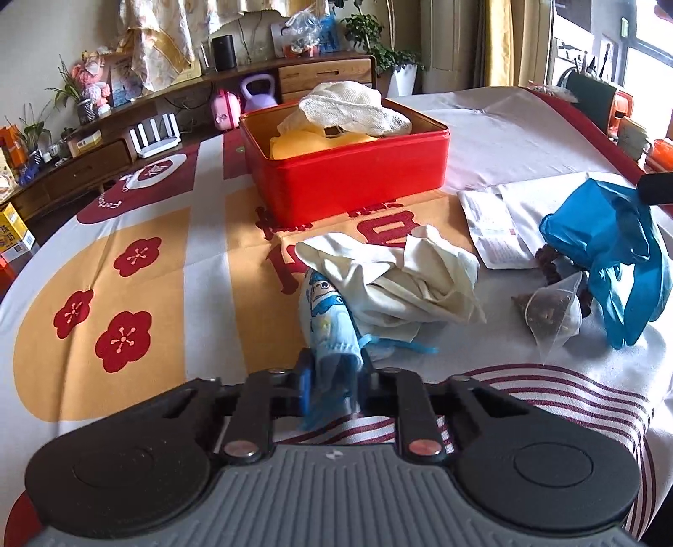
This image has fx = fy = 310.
Camera-wise, the small light blue sock at (326, 319) or the table at (525, 139), which is closer?
The small light blue sock.

Camera-wise, the spot at pixel (193, 203) or the red box at (348, 177), which is closer?
The red box at (348, 177).

Camera-wise, the folded paper at (492, 232) or the crumpled white cloth at (403, 277), which is closer?
The crumpled white cloth.

Camera-wise, the white knitted cloth at (348, 105) or the spot at pixel (282, 12), which is closer?
The white knitted cloth at (348, 105).

Camera-wise, the spot at pixel (187, 41) or the spot at pixel (351, 368), which is closer?
The spot at pixel (351, 368).

